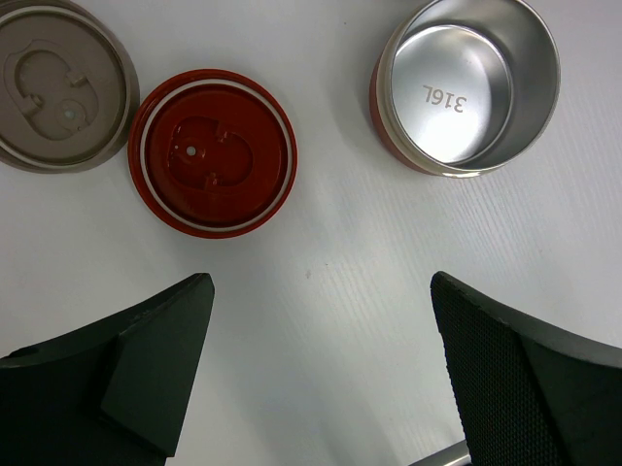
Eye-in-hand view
### Estimate the camera's range to the spot at pixel x=155, y=258.
Depth: 28.9 cm.

### Please tell me whether the spot at pixel x=420, y=368 or the grey lid seen at x=58, y=87 is farther from the camera.
The farther one is the spot at pixel x=420, y=368.

### depth of the spot at pixel x=272, y=330
30.3 cm from the camera.

### How far is the grey lid seen at x=58, y=87 from the spot at pixel x=109, y=216?
Just about 9.5 cm.

### The spot at pixel x=120, y=301: more than 49 cm from the lens or not? True or false?
False.

### How far off is the spot at pixel x=109, y=216 from whoever took this picture?
Estimated at 28.2 cm.

### How far away from the viewer does the spot at pixel x=192, y=187 sit?
Approximately 27.9 cm.

### Tell me the distance from the camera to the spot at pixel x=227, y=35.
26.8 cm or so.

